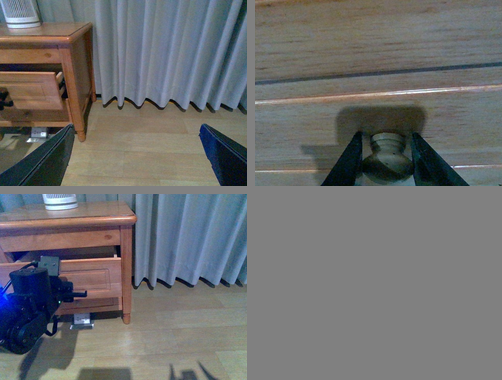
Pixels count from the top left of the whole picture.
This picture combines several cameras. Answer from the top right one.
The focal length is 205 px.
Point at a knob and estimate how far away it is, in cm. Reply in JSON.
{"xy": [386, 162], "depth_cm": 8.7}
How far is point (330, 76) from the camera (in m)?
0.07
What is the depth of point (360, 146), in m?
0.08
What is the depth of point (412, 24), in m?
0.06
